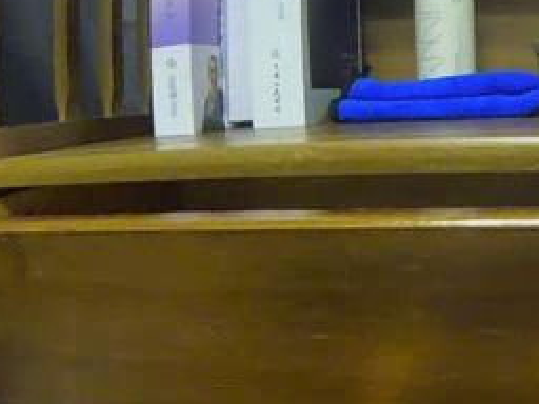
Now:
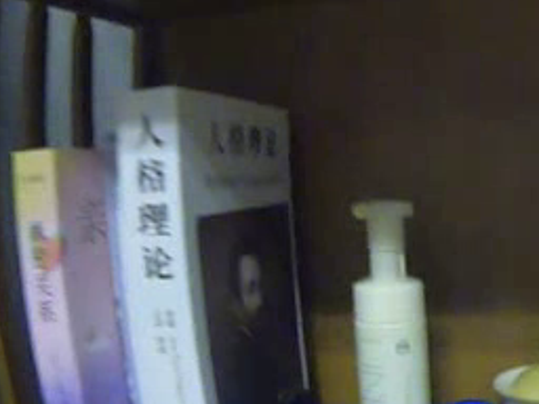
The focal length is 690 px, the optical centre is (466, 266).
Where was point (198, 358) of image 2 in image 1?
out of view
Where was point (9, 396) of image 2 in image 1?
[109, 45]
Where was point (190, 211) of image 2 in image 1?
out of view
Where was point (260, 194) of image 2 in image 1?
out of view
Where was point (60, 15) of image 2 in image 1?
out of view
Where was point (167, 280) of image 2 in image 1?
out of view
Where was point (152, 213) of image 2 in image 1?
out of view
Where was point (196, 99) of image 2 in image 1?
out of view
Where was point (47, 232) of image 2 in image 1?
out of view
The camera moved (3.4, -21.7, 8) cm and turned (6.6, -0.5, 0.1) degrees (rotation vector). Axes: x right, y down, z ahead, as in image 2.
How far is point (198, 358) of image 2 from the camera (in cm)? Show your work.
Match in image 1: out of view, so can't triangulate
Depth: about 32.0 cm
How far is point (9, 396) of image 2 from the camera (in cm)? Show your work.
Match in image 1: (109, 45)
Lens distortion: too large to triangulate
Depth: about 33.7 cm
